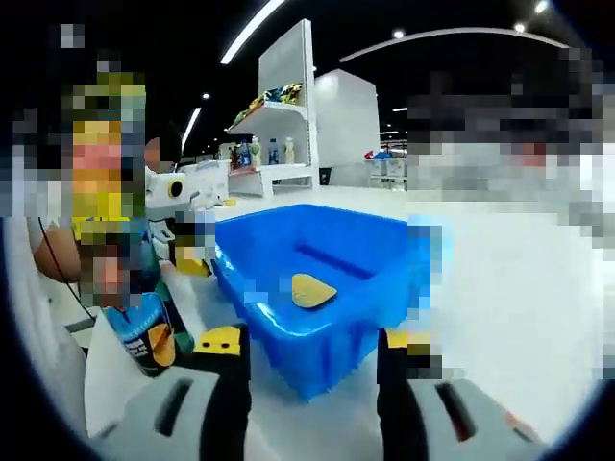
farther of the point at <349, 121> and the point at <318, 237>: point at <349, 121>
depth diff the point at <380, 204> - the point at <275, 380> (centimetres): 57
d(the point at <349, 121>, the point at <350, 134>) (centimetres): 23
